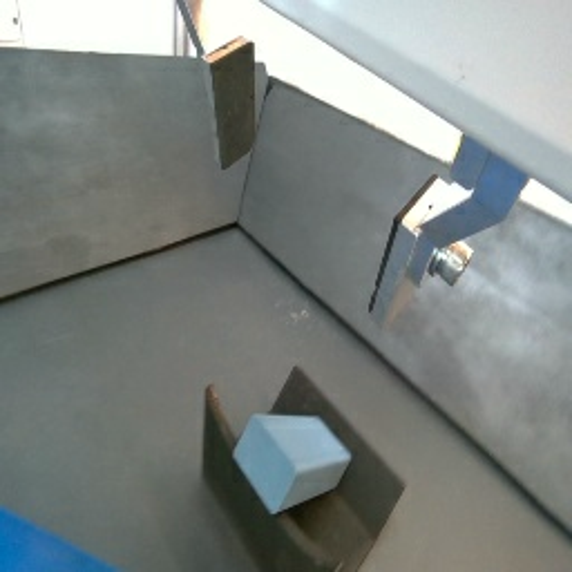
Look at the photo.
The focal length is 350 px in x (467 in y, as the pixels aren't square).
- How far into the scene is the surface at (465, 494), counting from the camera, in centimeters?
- 31.4 centimeters
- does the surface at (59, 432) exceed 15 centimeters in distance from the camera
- Yep
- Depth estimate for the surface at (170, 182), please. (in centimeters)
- 49.7 centimeters
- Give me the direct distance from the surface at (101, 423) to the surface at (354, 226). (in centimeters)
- 34.1 centimeters
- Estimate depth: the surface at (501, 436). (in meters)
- 0.339 meters
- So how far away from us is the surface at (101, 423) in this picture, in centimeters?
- 29.9 centimeters
